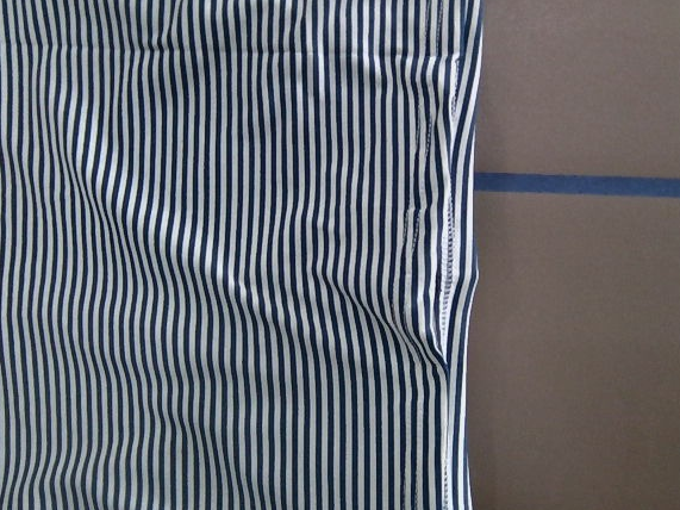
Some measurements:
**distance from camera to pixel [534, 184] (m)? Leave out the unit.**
0.29

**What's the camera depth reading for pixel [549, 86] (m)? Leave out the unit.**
0.29

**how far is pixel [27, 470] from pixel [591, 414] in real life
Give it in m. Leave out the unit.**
0.31

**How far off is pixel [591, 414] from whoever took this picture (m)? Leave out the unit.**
0.28

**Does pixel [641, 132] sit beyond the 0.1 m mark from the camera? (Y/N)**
Y.

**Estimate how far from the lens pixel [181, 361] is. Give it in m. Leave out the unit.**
0.30

